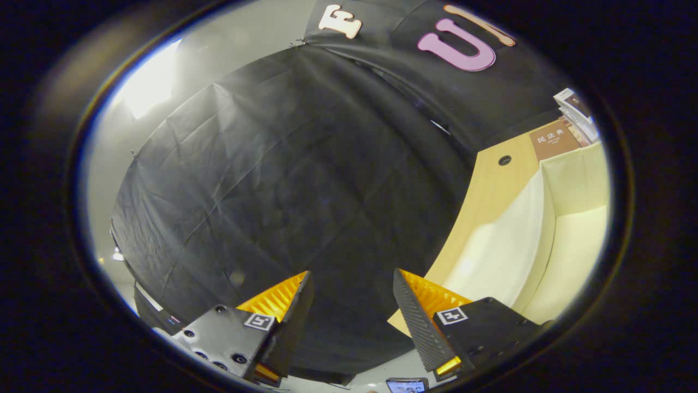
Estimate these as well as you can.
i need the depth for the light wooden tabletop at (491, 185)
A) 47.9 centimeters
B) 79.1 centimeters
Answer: A)
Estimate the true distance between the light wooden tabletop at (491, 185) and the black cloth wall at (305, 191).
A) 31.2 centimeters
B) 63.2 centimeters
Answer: B)
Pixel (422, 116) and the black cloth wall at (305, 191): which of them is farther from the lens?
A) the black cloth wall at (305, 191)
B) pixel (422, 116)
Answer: B)
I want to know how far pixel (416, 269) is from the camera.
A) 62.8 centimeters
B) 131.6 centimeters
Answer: A)
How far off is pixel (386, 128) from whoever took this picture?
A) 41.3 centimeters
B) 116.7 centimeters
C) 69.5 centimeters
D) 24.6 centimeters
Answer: C)
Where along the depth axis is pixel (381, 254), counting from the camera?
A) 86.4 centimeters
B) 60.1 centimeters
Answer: B)
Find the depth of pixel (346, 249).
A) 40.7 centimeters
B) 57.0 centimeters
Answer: B)
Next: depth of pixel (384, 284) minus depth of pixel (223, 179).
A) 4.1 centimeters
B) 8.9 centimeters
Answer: B)
